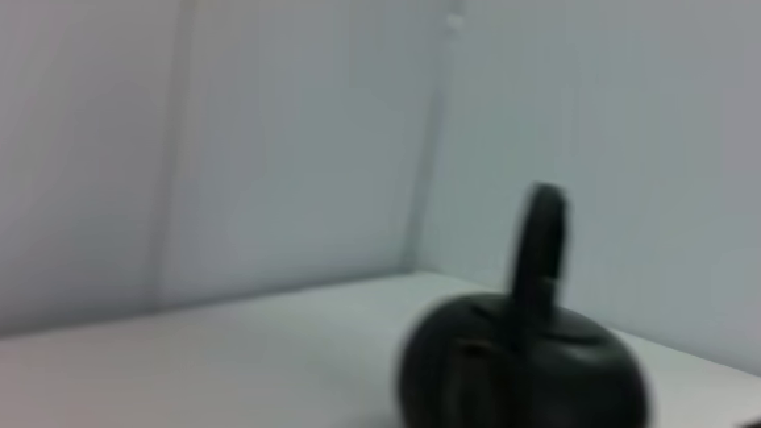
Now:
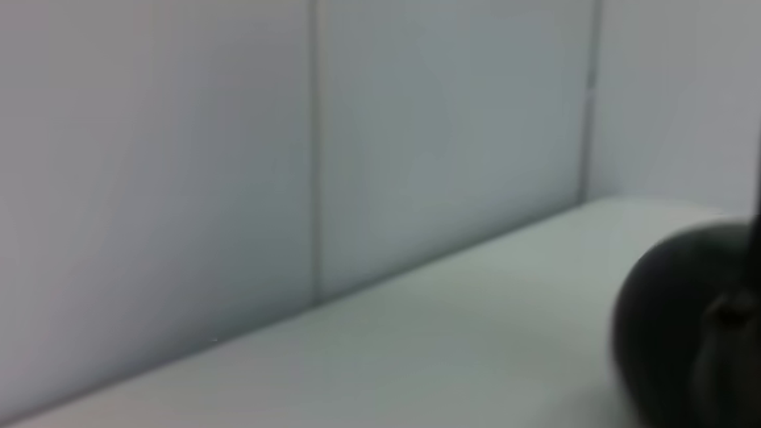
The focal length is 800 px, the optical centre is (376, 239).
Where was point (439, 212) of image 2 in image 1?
[279, 254]
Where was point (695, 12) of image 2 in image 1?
[522, 128]
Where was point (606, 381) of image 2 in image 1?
[390, 412]
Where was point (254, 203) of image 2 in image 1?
[113, 212]
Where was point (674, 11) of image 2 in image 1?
[506, 124]
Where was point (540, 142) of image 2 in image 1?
[378, 211]
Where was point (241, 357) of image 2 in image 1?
[73, 348]
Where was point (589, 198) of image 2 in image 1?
[414, 270]
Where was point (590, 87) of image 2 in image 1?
[429, 173]
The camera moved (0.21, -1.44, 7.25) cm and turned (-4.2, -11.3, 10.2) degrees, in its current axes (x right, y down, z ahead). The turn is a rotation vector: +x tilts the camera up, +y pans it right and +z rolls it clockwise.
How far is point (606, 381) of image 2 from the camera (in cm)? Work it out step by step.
Match in image 1: (390, 412)
Lens distortion: small
Without the rotation = (390, 412) rotated by (4.2, 11.3, -10.2) degrees = (574, 336)
Disparity in y = 336 - 381 = -45 px
Pixels from centre = 336 - 239 = 97 px
Depth = (focal length * move down - pixels from centre * move ahead) / disparity = (800 * (-1.44) - 97 * 7.25) / (-45) = (-1152 - 703.25) / (-45) = -1855.25 / (-45) = 41.2 cm
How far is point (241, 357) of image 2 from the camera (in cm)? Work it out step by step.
Match in image 1: (73, 348)
Lens distortion: small
Without the rotation = (73, 348) rotated by (4.2, 11.3, -10.2) degrees = (261, 320)
Disparity in y = 320 - 357 = -37 px
Pixels from centre = 320 - 239 = 81 px
Depth = (focal length * move down - pixels from centre * move ahead) / disparity = (800 * (-1.44) - 81 * 7.25) / (-37) = (-1152 - 587.25) / (-37) = -1739.25 / (-37) = 47.0 cm
